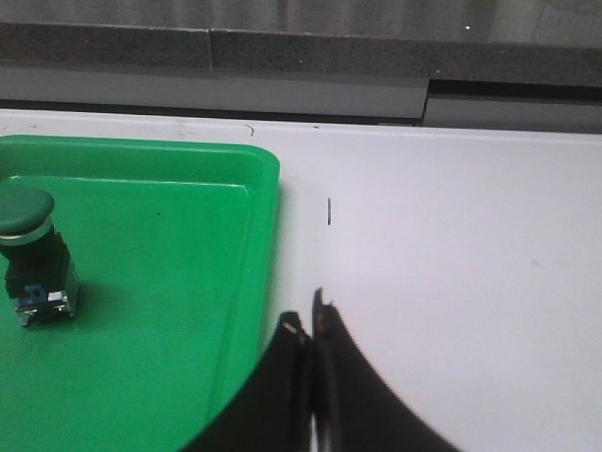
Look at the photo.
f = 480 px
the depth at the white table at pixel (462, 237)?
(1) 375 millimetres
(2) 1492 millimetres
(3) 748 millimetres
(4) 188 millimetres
(1)
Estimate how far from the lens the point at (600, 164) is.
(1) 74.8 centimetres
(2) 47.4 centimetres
(2)
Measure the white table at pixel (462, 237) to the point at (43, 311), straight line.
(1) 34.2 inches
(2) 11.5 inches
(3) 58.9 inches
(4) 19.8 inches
(2)
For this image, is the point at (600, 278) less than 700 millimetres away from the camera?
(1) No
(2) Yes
(2)
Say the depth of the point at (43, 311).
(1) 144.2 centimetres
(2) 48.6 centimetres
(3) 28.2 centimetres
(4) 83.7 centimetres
(3)
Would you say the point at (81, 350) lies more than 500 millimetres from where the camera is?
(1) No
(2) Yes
(1)
